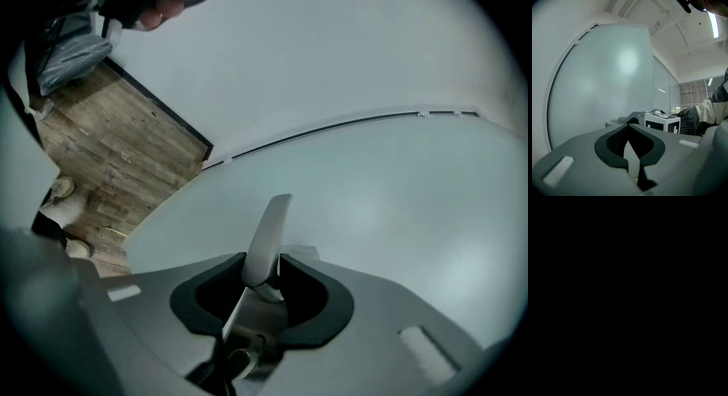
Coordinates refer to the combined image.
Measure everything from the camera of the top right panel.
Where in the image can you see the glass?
[600,84]

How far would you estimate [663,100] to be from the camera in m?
1.094

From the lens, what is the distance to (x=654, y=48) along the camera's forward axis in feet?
3.746

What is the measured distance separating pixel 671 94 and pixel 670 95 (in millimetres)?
152

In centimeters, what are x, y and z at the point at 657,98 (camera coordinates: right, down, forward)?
(47.5, 1.1, 97.0)

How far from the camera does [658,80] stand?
1027 millimetres

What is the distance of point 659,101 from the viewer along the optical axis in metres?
1.013

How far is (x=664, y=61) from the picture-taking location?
1321mm

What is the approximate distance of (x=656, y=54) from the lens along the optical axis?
1.114 metres

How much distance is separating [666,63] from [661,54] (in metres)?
0.310

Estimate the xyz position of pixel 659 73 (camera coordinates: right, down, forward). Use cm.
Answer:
(62.9, -51.9, 109.3)

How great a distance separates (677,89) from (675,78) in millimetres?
400

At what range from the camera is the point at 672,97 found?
1408 mm

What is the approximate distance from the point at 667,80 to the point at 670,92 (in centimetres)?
33.1

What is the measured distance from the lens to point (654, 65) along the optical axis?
1026 mm
